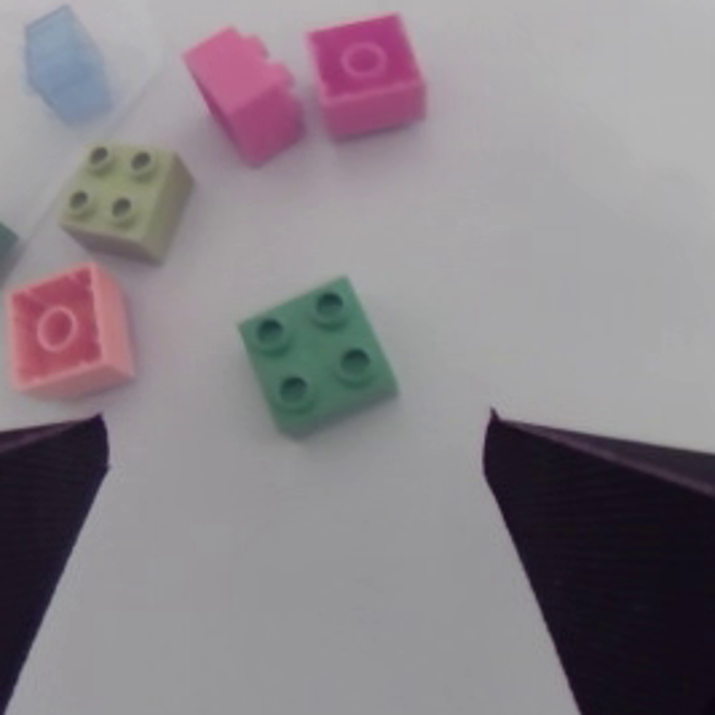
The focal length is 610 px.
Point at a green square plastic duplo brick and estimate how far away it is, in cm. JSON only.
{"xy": [320, 354], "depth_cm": 14.9}
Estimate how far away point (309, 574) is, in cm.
14.8
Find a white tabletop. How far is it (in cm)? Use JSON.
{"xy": [670, 159], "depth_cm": 16.8}
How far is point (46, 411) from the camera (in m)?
0.178
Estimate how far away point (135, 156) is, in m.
0.179
